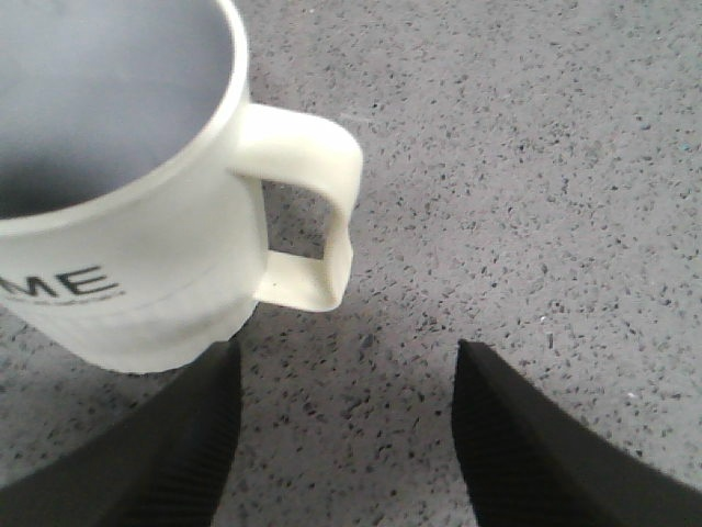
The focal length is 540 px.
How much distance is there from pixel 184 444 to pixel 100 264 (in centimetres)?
4.9

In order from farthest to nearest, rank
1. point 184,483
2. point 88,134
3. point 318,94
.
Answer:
1. point 318,94
2. point 88,134
3. point 184,483

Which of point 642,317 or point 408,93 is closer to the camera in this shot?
point 642,317

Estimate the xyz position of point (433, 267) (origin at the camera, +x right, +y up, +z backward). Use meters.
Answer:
(0.033, -0.006, -0.205)

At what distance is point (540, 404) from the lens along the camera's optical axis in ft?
0.286

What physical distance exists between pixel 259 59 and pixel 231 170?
0.149 metres

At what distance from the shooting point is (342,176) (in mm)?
125

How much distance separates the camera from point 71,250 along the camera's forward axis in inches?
4.09

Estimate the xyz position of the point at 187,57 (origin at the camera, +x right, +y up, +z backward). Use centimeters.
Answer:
(-4.4, 5.3, -15.0)

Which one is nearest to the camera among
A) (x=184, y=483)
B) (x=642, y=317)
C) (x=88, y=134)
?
(x=184, y=483)

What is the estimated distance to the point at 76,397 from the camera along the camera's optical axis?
0.179 m

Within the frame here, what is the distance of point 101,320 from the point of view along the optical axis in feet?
0.439

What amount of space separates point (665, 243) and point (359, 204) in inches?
4.77

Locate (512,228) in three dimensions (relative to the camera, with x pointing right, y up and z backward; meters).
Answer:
(0.066, 0.009, -0.215)

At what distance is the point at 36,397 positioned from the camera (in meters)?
0.178

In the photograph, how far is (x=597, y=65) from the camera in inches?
10.18

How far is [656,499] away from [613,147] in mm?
205

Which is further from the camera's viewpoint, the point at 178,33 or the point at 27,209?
the point at 27,209

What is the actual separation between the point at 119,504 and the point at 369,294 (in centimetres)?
14.5

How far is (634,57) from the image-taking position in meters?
0.262

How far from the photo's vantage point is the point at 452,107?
0.798ft

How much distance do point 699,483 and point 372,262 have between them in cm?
12.9
